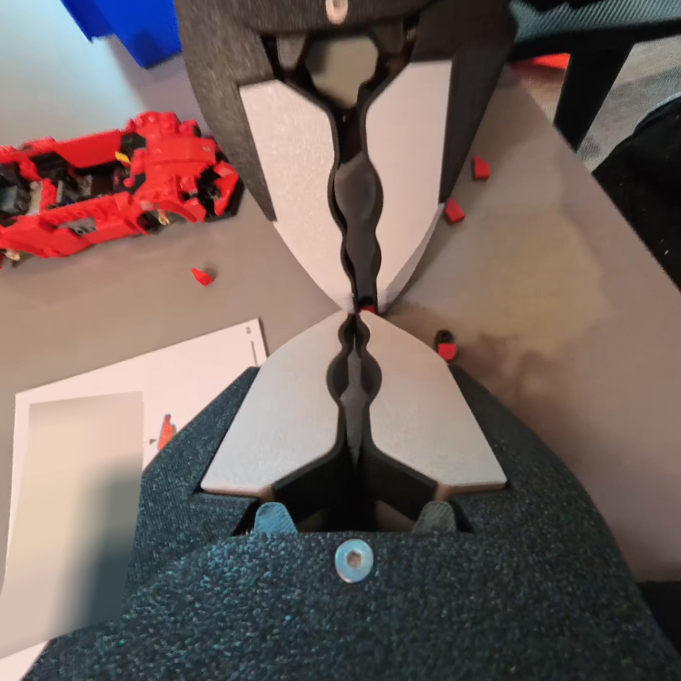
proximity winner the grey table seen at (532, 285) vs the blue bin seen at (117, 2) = The grey table.
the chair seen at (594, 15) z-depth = 9.9 in.
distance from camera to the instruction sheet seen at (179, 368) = 6.5 in.
